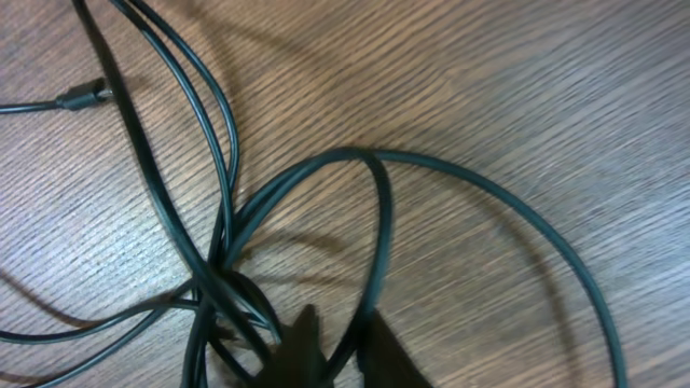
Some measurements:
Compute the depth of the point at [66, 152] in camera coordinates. around 13.9 centimeters
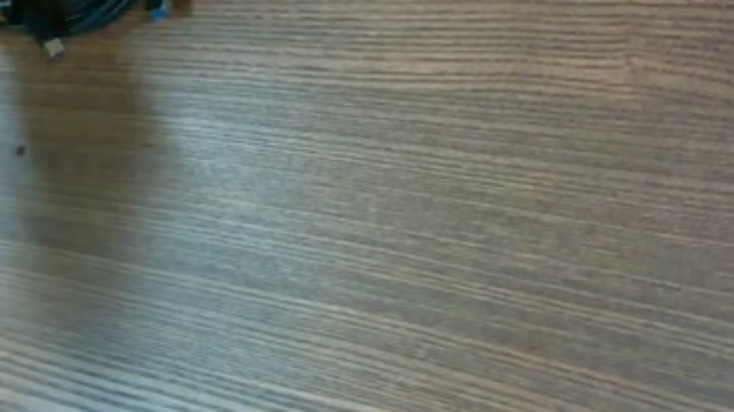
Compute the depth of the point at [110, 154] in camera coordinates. around 28.7 centimeters
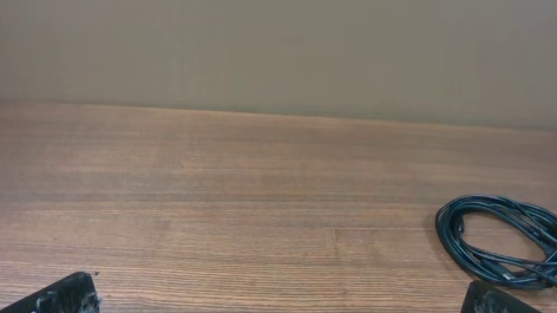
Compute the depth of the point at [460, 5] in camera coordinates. around 55.4 centimeters
